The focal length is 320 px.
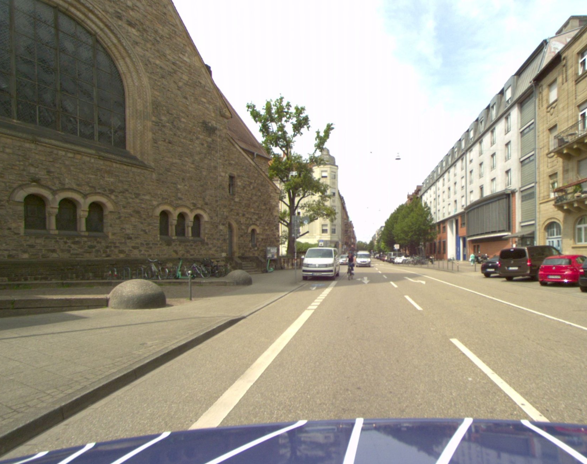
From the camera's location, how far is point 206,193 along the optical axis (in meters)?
21.8

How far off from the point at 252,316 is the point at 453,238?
50558mm

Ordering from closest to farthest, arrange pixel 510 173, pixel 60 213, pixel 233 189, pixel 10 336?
pixel 10 336, pixel 60 213, pixel 233 189, pixel 510 173

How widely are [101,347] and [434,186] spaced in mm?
65047

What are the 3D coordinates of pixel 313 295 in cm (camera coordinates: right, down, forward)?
(92, 259, 1299)

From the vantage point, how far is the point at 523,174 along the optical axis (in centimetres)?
2630

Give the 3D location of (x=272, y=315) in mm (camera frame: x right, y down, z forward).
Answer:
(-473, 2353, 9120)

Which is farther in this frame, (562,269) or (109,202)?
(109,202)

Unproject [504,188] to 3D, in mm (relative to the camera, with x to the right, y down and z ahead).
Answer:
(21709, -4565, 29794)

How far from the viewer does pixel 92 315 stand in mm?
8864

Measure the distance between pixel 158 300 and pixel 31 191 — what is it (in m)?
9.33

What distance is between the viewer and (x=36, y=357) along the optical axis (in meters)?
5.74

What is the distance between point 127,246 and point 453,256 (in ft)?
158

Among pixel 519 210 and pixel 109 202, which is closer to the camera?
pixel 109 202

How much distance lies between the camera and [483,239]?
34800mm

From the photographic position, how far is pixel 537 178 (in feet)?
76.8

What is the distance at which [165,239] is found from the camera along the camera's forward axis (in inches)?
774

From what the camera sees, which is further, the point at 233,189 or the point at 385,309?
the point at 233,189

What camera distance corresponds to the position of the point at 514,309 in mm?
8245

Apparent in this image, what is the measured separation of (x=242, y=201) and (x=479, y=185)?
95.5ft

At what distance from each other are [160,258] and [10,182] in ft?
21.0

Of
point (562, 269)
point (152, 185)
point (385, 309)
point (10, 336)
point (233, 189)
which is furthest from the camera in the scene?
point (233, 189)

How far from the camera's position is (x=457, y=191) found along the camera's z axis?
153ft
